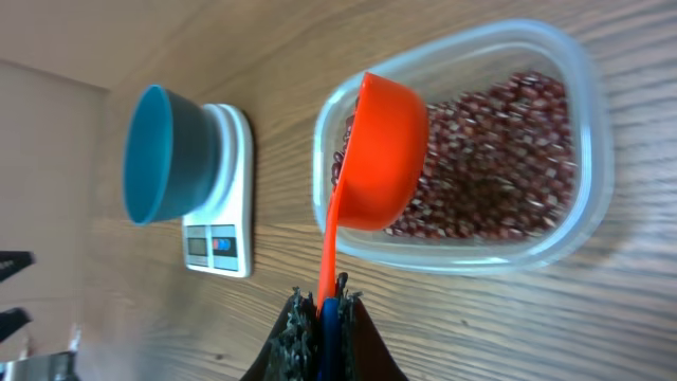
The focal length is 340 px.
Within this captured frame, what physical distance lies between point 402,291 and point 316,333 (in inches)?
8.11

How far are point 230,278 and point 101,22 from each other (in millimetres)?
602

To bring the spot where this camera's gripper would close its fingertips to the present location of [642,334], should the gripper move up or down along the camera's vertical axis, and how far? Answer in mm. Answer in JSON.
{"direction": "down", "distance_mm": 38}

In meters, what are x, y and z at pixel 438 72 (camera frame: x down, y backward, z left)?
(-0.066, -0.194, -0.058)

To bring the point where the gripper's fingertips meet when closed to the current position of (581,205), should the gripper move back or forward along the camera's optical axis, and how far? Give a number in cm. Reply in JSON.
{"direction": "forward", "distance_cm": 3.7}

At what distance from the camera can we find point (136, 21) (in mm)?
668

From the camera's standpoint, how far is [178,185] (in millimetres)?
362

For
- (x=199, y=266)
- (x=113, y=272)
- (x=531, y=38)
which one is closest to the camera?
(x=531, y=38)

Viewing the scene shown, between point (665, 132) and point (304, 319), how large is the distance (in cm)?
20.5

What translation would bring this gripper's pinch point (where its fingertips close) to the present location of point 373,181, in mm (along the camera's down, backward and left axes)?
(-38, -32, -14)

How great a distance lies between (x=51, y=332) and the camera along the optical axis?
0.928m

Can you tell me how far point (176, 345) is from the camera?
20.71 inches

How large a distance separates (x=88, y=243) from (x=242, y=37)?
34.12 inches

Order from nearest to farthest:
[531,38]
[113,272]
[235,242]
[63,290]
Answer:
[531,38] → [235,242] → [113,272] → [63,290]

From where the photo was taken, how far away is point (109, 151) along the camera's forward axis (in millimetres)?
930

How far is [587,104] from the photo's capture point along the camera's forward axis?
13.3 cm

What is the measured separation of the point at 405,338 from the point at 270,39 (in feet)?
1.220

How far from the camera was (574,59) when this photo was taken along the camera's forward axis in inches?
5.46

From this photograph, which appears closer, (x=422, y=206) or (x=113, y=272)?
(x=422, y=206)

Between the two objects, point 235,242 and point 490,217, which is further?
point 235,242

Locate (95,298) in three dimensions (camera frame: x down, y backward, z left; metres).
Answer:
(0.284, -0.876, 0.618)

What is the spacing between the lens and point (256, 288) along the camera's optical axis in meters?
0.397

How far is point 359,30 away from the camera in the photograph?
32.5 cm

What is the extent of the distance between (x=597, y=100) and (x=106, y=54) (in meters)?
0.962

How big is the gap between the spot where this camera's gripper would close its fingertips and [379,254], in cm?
10.0

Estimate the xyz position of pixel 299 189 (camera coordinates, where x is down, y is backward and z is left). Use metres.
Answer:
(0.001, -0.360, 0.037)

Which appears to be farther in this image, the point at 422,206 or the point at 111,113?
the point at 111,113
